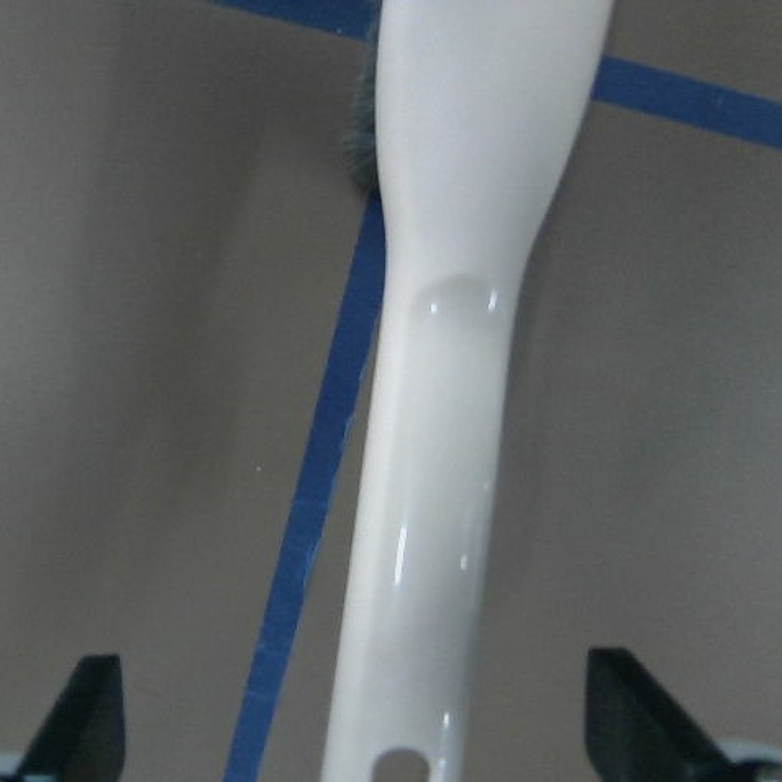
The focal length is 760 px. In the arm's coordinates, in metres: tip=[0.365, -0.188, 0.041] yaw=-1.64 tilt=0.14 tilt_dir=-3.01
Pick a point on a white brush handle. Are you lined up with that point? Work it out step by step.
White brush handle: pixel (484, 81)
Going straight down, the gripper lands at: (351, 673)
Offset right in the picture ≈ 0.022 m
Offset up in the picture ≈ 0.116 m
Picture right, in the arm's axes = (cos(yaw), sin(yaw)) = (cos(-1.64), sin(-1.64)) = (-0.069, -0.998)
Picture up, in the arm's axes = (-sin(yaw), cos(yaw)) = (0.998, -0.069)
Move = offset right · picture right + offset up · picture up = 0.022 · (-0.069, -0.998) + 0.116 · (0.998, -0.069) = (0.114, -0.030) m
New position = tip + move = (0.365, -0.188) + (0.114, -0.030) = (0.479, -0.218) m
Length of the move = √(0.114² + (-0.030)²) = 0.118 m
Lined up (within 0.02 m)? 0.118 ≥ 0.02, so no
